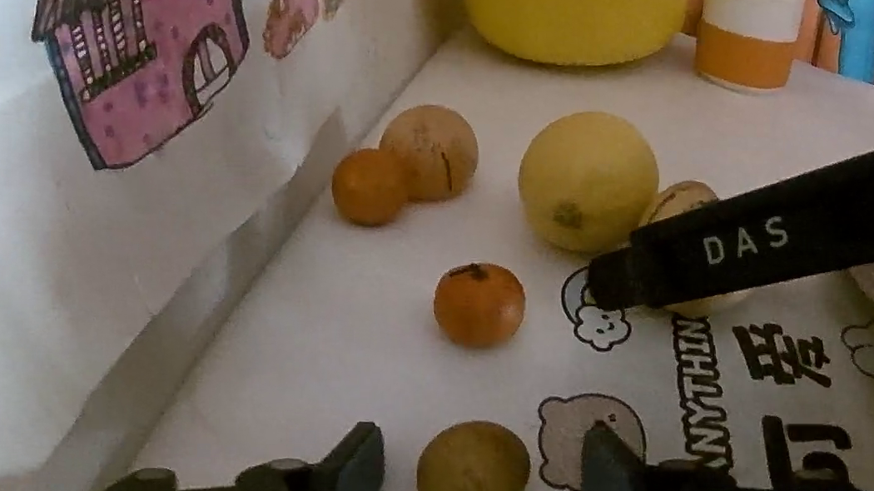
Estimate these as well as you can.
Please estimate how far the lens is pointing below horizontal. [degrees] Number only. 35
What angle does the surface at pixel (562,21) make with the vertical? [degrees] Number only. 25
